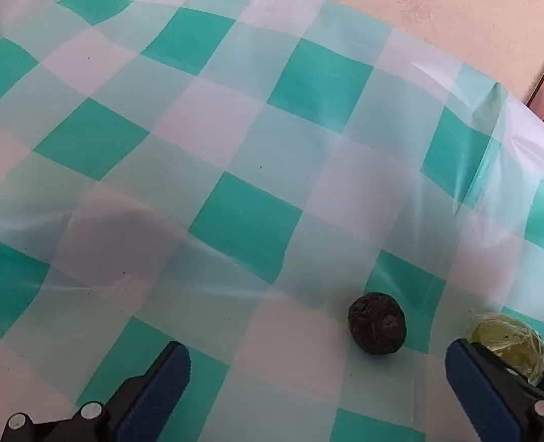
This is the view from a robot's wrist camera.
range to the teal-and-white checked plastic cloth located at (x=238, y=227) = 185 millimetres.
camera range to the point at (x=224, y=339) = 152 millimetres.
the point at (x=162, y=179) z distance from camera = 176 millimetres.
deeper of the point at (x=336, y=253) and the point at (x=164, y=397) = The point at (x=336, y=253).
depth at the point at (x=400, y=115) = 193 millimetres.
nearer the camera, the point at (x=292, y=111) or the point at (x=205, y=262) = The point at (x=205, y=262).
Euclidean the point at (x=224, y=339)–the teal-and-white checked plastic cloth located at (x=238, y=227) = 66 millimetres.
